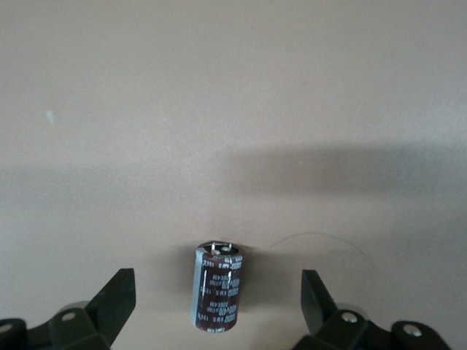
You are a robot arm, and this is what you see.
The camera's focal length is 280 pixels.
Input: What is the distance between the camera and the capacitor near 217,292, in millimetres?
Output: The capacitor near 217,292 sits about 162 mm away.
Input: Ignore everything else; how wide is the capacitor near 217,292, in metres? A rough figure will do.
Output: It measures about 0.03 m.
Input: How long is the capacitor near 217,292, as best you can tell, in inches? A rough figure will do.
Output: around 2 in
